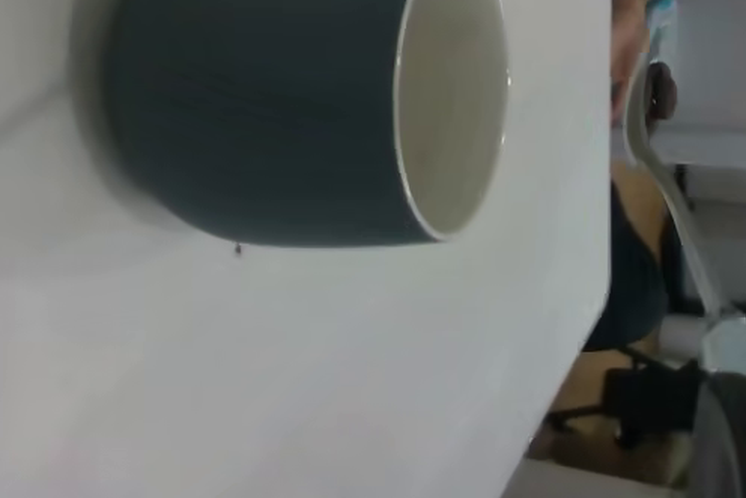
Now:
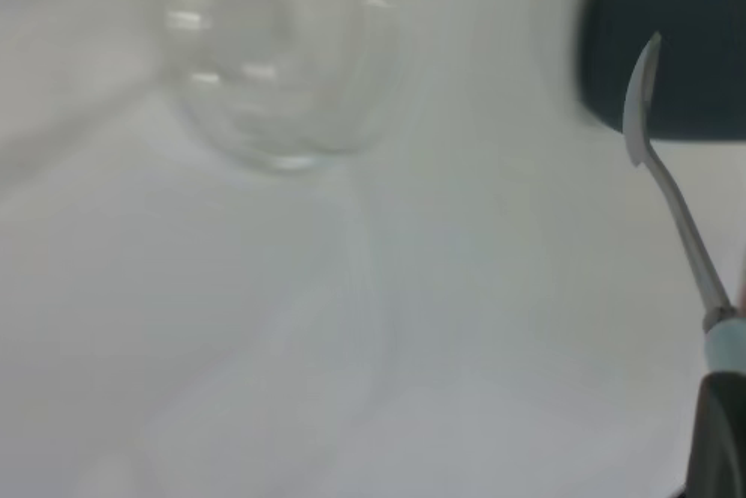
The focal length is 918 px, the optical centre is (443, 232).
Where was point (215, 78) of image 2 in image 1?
out of view
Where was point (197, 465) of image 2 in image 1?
out of view
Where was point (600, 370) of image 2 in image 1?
[389, 402]
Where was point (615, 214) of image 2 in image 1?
hidden
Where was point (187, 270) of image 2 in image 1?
out of view
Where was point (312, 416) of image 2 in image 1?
out of view
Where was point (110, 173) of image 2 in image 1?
out of view
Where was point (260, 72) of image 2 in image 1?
out of view
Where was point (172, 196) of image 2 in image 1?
out of view
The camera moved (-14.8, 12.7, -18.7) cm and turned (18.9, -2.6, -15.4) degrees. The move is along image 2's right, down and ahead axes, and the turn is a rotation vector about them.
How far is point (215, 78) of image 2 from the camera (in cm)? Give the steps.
In image 1: out of view, so can't triangulate
Estimated depth: about 24.8 cm
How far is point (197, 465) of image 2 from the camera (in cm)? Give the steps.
In image 1: out of view, so can't triangulate
Estimated depth: about 26.7 cm
